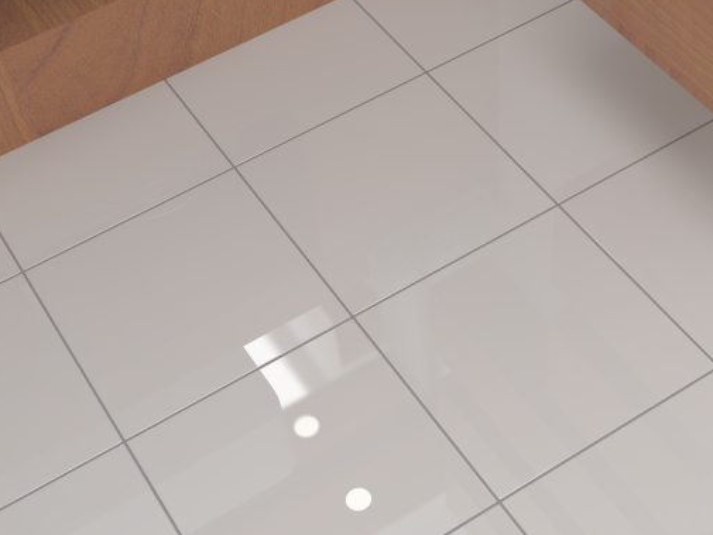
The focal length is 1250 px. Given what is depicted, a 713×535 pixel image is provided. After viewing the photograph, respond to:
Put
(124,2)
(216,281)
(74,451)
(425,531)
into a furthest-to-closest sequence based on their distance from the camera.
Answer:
(124,2)
(216,281)
(74,451)
(425,531)

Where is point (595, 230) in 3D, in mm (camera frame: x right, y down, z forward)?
(324, -50, 1695)

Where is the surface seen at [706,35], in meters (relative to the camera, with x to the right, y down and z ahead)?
(0.41, -0.27, 1.47)

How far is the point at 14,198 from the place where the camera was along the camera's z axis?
1838 mm

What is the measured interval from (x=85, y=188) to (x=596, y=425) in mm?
820

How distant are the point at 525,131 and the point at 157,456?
2.34 feet

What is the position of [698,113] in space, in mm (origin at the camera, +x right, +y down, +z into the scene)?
(495, -222, 1814)

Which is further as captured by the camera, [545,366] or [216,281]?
[216,281]

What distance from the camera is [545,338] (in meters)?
1.59

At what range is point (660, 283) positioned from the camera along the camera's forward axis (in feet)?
5.34

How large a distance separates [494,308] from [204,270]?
0.40m

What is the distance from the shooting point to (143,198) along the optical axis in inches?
71.4

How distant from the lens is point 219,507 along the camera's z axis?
4.86 ft

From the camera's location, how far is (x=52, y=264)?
175cm

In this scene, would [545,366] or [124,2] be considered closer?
[545,366]

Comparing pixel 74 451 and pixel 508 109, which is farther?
pixel 508 109

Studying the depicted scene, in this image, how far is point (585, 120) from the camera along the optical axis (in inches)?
71.9

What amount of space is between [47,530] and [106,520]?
0.07m

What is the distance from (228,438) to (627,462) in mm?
487

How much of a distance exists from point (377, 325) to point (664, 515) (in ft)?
1.45

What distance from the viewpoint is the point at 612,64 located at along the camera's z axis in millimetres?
1895

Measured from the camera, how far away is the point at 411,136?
184cm

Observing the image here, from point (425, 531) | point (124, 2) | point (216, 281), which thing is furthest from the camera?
point (124, 2)
